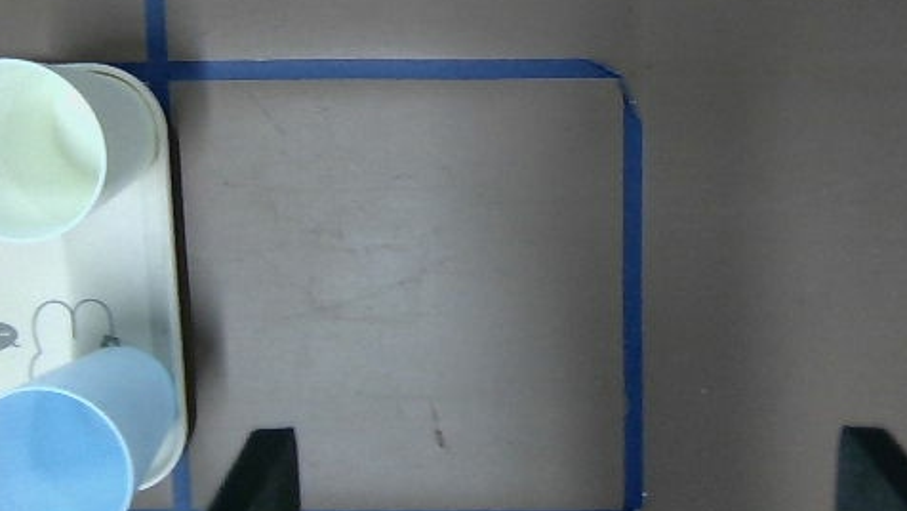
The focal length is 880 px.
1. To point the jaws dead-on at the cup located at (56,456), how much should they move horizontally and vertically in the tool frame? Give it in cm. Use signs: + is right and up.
-23.8, -13.6
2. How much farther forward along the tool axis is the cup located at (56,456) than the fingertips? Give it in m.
0.261
